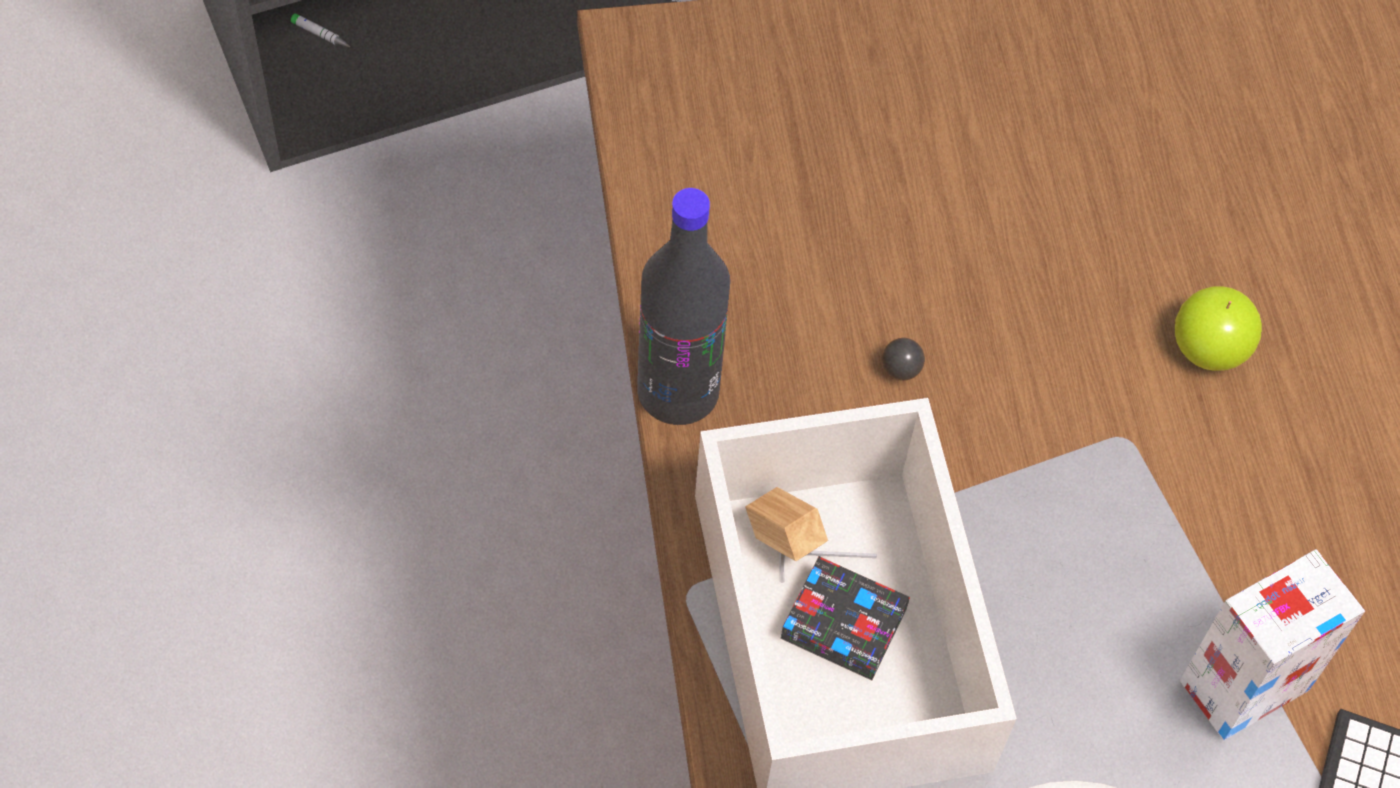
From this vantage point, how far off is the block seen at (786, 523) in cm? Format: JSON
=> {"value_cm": 197}
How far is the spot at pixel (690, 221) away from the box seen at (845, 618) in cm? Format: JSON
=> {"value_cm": 38}
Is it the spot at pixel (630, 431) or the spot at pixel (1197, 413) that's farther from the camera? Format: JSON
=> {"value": "spot at pixel (630, 431)"}
